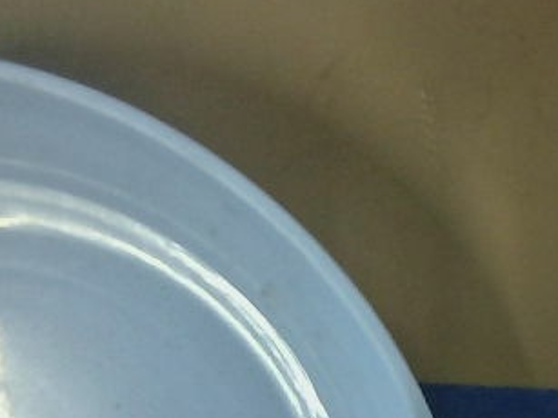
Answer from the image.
Q: Give the depth of the surface at <538, 246> relative to the camera. In millimeters, please.
A: approximately 164 millimeters
Q: Give a pixel on a plate, and its distance along the optical axis in millimeters. Don't guess: give not visible if it isn't shown.
A: <86, 409>, 180 millimeters
Q: the depth at the surface at <148, 104>? In millimeters, please.
A: approximately 175 millimeters
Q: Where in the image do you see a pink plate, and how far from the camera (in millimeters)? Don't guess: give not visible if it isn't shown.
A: not visible
